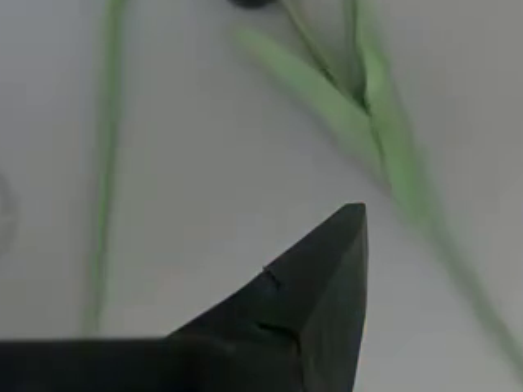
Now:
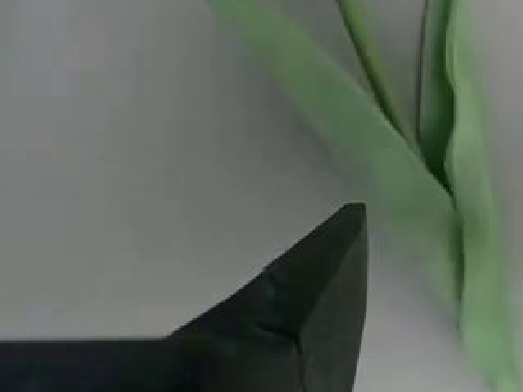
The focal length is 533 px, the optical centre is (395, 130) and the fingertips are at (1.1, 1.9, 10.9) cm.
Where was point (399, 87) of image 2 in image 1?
[338, 66]
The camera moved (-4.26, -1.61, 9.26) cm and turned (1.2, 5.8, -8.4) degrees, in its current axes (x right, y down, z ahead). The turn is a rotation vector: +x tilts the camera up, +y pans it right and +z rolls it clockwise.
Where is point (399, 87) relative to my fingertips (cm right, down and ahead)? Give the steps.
Same point in image 1: (338, 66)
Lens distortion: small
Corrected for the turn = (338, 66) rotated by (-1.2, -5.8, 8.4) degrees = (292, 65)
Parallax in x = 292 - 399 = -107 px
Pixels from centre = 292 - 395 = -103 px
Depth = (focal length × move right - pixels from centre × move ahead) / parallax = (533 × (-4.26) - (-103) × 9.26) / (-107) = (-2270.58 - (-953.78)) / (-107) = -1316.8 / (-107) = 12.3 cm
Right of the camera = (x - centre x) × depth / focal length = (399 - 395) × 12.3 / 533 = 0.1 cm
Down from the camera = (y - centre y) × depth / focal length = (87 - 130) × 12.3 / 533 = -1.0 cm
Offset = (right, down, depth) - fingertips = (0.1, -1.0, 12.3) - (1.1, 1.9, 10.9) = (-1.0, -2.9, 1.4) cm
Would the fingertips close on that exact spot? no
